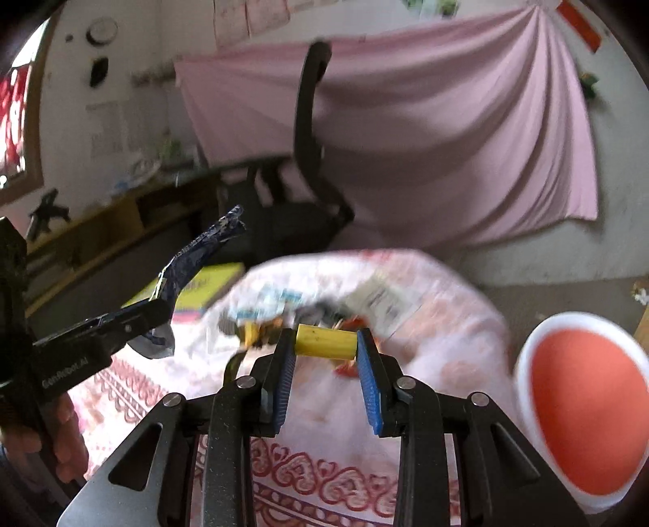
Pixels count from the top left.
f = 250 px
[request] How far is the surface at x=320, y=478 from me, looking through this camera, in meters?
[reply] From the lens, the surface at x=320, y=478 is about 0.110 m away.
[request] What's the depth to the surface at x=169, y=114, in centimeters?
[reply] The surface at x=169, y=114 appears at a camera distance of 99.7 cm.
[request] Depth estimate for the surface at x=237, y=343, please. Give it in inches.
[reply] The surface at x=237, y=343 is at a depth of 9.6 in.
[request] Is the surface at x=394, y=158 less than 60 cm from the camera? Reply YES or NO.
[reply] NO.
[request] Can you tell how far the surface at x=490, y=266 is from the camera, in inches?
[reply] The surface at x=490, y=266 lies at roughly 39.4 in from the camera.
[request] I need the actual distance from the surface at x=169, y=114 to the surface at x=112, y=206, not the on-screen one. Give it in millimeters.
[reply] The segment joining the surface at x=169, y=114 and the surface at x=112, y=206 has a length of 854 mm.
